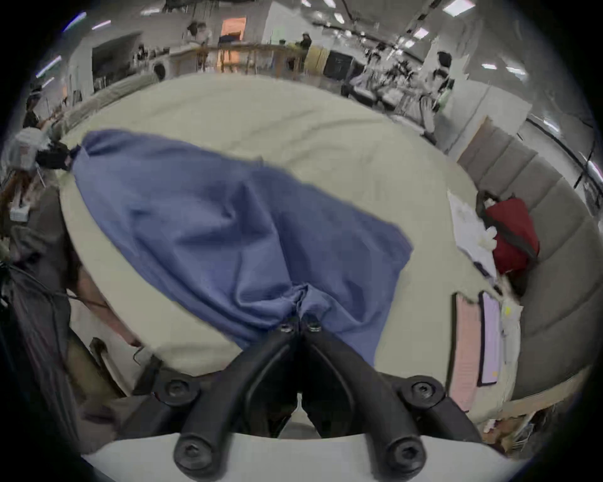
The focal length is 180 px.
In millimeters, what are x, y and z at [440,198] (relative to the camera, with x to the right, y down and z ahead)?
(311, -97, 313)

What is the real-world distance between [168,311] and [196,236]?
0.068 metres

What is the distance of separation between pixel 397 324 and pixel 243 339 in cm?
13.8

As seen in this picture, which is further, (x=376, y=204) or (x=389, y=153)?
(x=389, y=153)

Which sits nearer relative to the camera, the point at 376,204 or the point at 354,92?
the point at 376,204

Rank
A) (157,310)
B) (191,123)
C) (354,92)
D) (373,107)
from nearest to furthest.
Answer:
1. (157,310)
2. (191,123)
3. (354,92)
4. (373,107)

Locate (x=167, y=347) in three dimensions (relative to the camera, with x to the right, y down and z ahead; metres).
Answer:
(-0.101, 0.080, 0.093)

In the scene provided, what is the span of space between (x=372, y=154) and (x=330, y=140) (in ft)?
0.306

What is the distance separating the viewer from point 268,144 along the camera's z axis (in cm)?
25.6

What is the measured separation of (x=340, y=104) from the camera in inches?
22.43

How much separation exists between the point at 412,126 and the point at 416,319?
7.994ft

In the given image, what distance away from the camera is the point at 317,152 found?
0.272 m

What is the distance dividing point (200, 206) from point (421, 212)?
1.043 ft

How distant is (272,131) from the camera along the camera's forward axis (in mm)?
286

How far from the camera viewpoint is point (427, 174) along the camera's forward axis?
36.2cm

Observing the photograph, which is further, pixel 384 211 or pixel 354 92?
pixel 354 92

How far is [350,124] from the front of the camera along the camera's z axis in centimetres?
41.7

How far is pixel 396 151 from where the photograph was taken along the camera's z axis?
1.263 feet

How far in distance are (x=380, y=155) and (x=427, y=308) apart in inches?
12.50

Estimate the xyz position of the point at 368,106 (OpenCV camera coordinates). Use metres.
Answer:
(1.319, -2.655, 2.683)

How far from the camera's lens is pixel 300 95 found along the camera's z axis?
1.696 feet

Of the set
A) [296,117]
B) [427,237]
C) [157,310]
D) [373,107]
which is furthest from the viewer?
[373,107]

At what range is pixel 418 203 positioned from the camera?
10.56 inches
